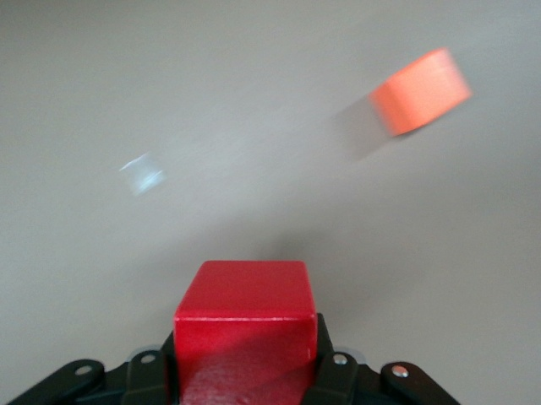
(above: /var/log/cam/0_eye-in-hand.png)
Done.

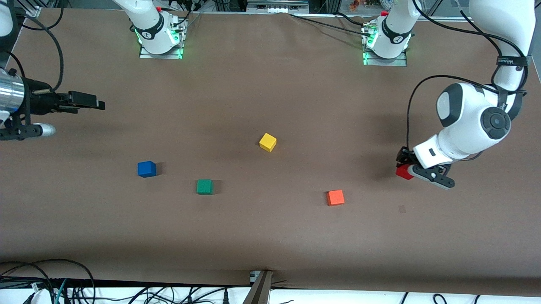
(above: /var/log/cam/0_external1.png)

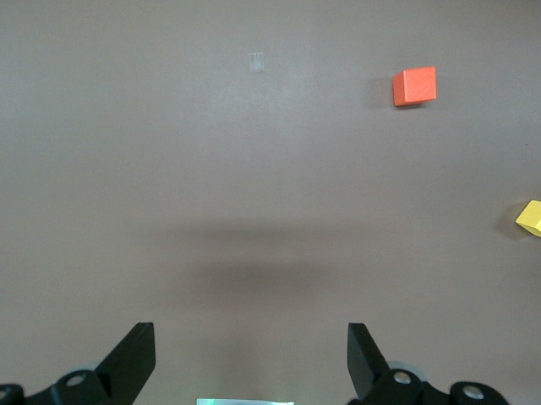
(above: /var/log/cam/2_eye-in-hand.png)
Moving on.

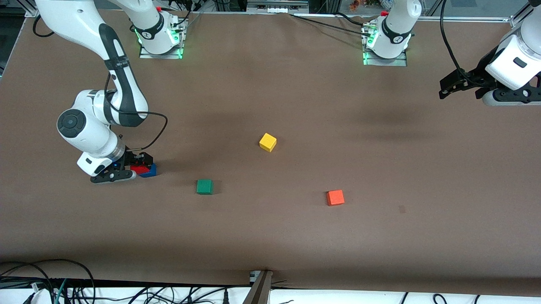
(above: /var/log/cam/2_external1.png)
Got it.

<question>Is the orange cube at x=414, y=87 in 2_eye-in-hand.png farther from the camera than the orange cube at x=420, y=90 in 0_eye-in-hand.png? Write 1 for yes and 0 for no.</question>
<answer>1</answer>
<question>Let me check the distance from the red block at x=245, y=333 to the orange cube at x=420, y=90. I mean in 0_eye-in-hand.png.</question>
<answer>about 26.0 cm</answer>
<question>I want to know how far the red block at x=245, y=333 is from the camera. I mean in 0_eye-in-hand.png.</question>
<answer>about 11.4 cm</answer>
